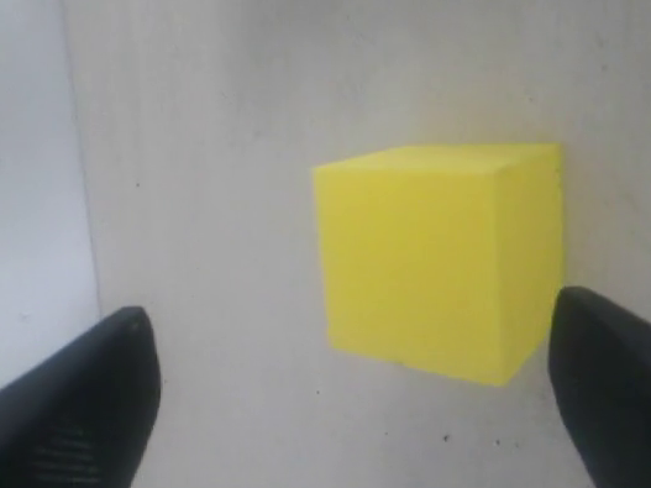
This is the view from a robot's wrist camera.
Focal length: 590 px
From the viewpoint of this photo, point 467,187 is 158 mm away.
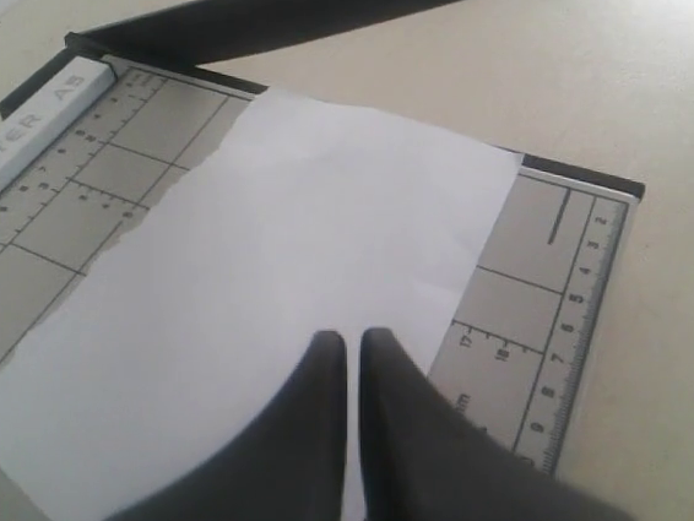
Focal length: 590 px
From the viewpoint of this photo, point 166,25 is 234 mm away.
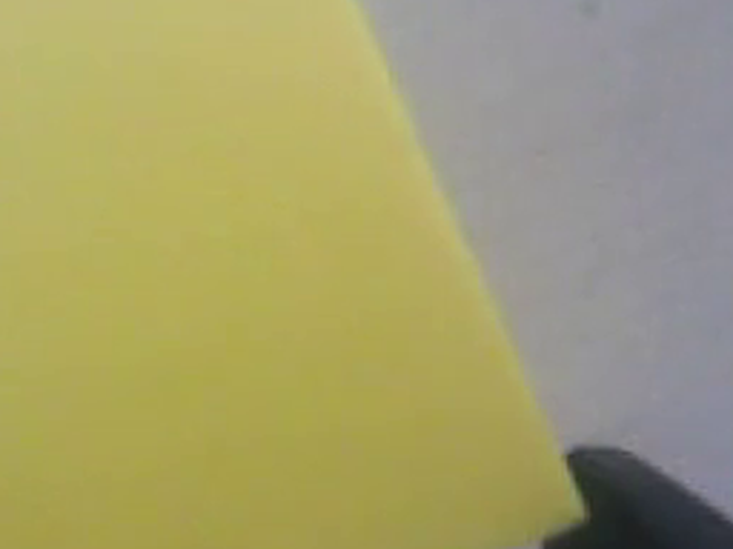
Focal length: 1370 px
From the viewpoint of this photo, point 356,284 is 105 mm away.
